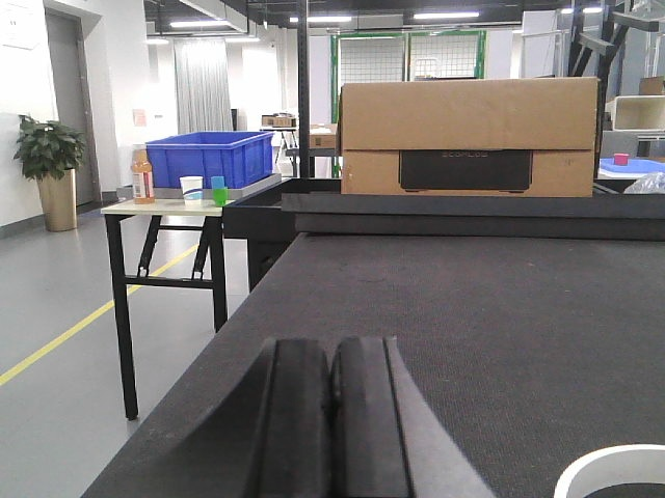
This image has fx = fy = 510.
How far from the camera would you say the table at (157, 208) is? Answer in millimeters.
Looks like 1754 mm.
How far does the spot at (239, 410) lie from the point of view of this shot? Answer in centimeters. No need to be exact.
8 cm or so.
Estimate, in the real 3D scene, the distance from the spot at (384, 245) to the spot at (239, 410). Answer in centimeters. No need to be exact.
80 cm
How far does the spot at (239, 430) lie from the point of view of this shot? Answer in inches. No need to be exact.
3 in or so.
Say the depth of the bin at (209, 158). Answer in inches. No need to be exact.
Maybe 70 in.
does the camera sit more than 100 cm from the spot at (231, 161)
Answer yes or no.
Yes.
